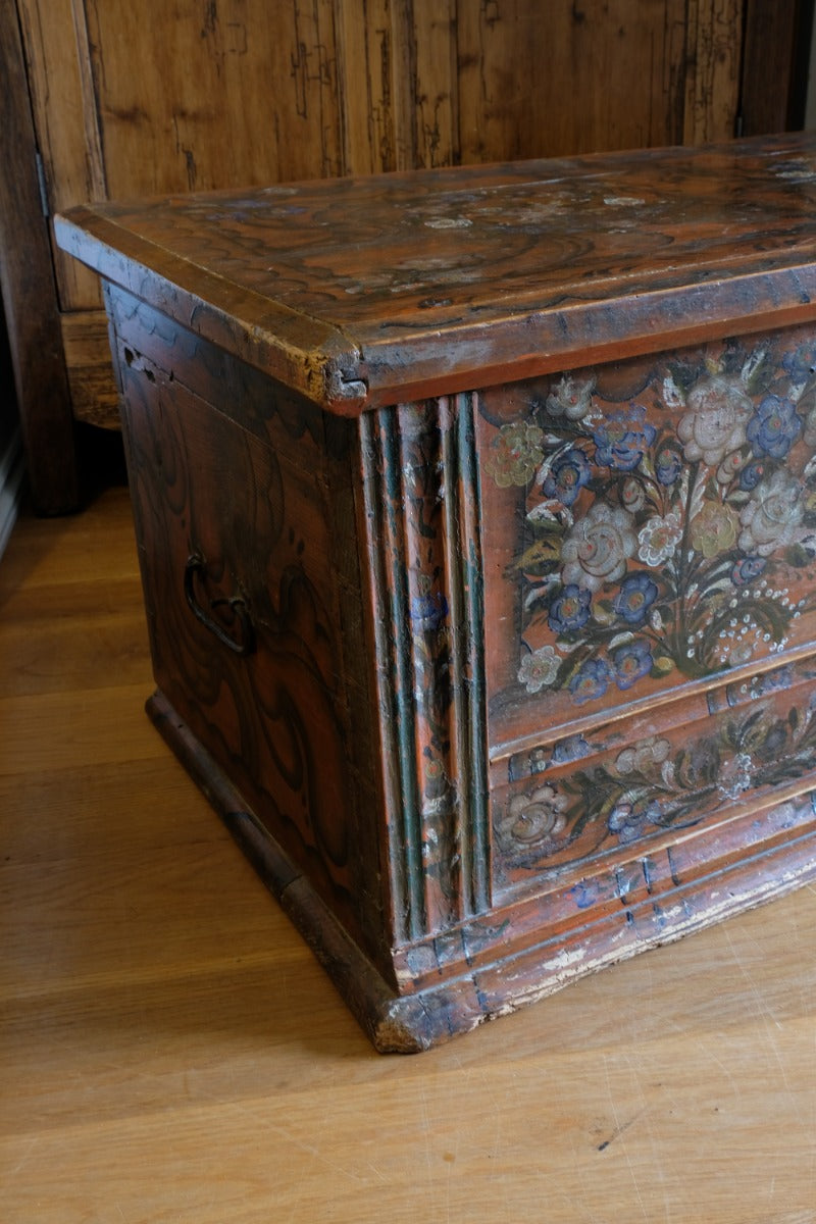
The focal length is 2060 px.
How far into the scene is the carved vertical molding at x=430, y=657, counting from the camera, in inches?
It's 58.7in away.
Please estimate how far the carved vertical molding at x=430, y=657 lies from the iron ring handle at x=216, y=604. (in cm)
That's roughly 29.1cm.
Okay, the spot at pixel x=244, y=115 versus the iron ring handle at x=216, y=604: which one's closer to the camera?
The iron ring handle at x=216, y=604, it seems.
